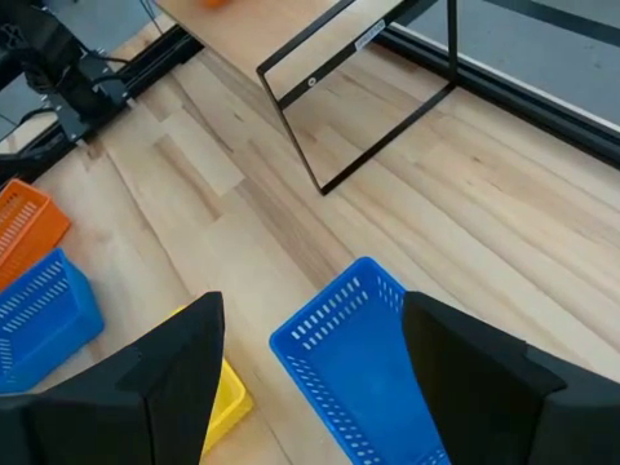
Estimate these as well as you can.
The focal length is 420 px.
Behind pixel (x=559, y=309), at a greater camera distance, sits pixel (x=213, y=105), by 0.262 m.
Measured from the camera, the closer of pixel (x=116, y=358) and pixel (x=239, y=103) is pixel (x=116, y=358).
The distance separating pixel (x=559, y=309) and pixel (x=239, y=103) is roughly 0.464 m.
Between pixel (x=58, y=22) and pixel (x=464, y=351), the more distant from the lens is pixel (x=58, y=22).
